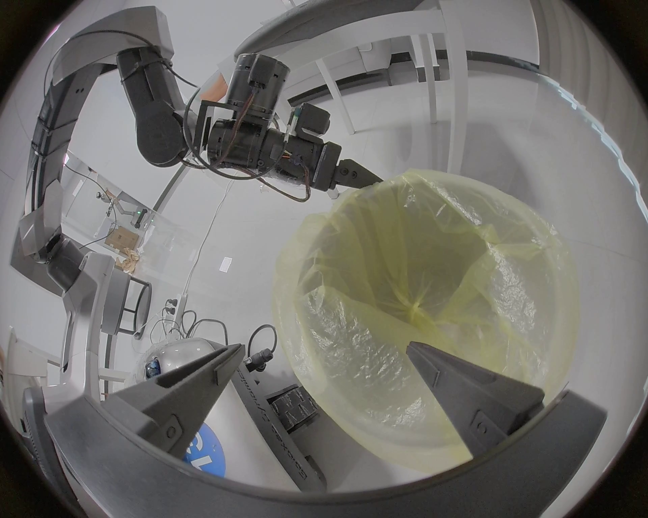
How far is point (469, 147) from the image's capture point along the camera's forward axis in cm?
38.1

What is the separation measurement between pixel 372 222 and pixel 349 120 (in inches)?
25.99

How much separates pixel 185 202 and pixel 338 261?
1.861 m

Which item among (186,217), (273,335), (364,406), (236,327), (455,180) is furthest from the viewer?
(186,217)

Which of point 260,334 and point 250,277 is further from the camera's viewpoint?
point 250,277

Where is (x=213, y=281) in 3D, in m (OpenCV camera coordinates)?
(-0.445, 0.087, 0.633)

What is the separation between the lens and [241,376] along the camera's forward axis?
210 mm

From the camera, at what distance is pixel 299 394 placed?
0.817 ft

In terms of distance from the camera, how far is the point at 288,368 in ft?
1.237

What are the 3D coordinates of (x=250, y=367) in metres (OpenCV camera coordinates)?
(-0.142, 0.209, 0.290)

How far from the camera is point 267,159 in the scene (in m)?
0.170

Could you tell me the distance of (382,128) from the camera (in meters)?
0.575

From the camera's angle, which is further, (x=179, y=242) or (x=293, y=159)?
(x=179, y=242)

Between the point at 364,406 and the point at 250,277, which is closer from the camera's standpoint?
the point at 364,406

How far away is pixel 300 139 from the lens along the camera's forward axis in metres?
0.168

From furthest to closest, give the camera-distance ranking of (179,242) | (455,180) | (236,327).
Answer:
1. (179,242)
2. (236,327)
3. (455,180)

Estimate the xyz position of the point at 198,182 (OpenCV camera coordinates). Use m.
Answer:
(-1.252, -0.770, 1.423)

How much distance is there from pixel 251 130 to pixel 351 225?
14.8 centimetres

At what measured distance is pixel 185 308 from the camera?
66.7 centimetres

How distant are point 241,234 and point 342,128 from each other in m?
0.653

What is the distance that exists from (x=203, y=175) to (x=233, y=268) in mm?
1499

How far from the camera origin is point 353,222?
0.175 m

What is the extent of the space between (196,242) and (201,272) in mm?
271
